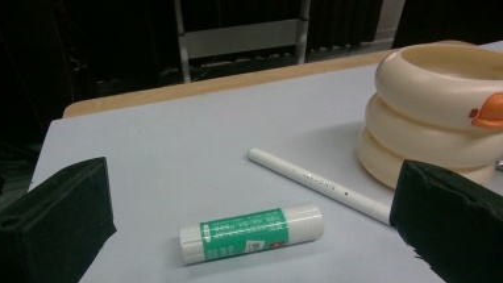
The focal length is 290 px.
Ignore everything else; how wide is the green-labelled glue stick? Answer in cm. Number only.
=> 2.5
quick check: the green-labelled glue stick or the white pen closer to cam?
=> green-labelled glue stick
If you stretched a string from the green-labelled glue stick near (250, 233) straight to the white pen near (316, 184), how long would it be? Answer in cm. Number only.
=> 8.4
What would the green-labelled glue stick measure tip to tip? Answer in cm. Number only.
=> 9.6
